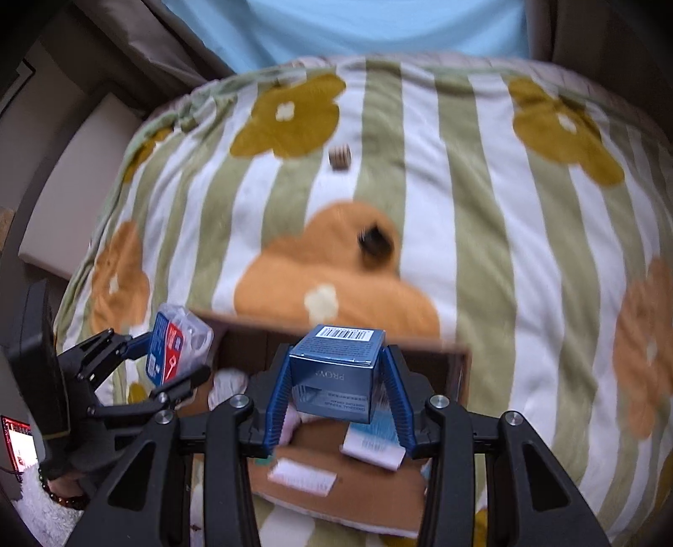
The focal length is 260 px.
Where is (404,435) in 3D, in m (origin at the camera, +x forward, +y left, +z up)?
(0.071, -0.021, -0.048)

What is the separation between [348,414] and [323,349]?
3.3 cm

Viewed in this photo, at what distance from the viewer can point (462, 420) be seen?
0.06 meters

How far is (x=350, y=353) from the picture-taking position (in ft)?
0.35

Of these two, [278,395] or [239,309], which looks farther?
[239,309]

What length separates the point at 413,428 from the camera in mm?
68

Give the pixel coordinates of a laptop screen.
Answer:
(19, 446)

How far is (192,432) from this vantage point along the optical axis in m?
0.06

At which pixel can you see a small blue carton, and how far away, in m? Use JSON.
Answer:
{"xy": [336, 370], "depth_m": 0.102}

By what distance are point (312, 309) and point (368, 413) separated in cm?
17.9

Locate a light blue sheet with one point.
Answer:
(336, 25)

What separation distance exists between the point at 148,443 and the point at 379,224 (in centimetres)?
29.7

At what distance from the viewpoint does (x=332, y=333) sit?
5.10 inches

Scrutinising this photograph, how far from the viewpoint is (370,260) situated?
0.29m

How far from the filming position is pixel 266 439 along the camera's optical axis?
0.208 feet

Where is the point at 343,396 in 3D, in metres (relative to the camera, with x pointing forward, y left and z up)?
(0.105, -0.003, -0.048)

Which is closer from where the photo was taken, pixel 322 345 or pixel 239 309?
pixel 322 345

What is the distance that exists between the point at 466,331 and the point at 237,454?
25.3 centimetres

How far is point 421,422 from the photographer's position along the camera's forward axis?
2.73 inches
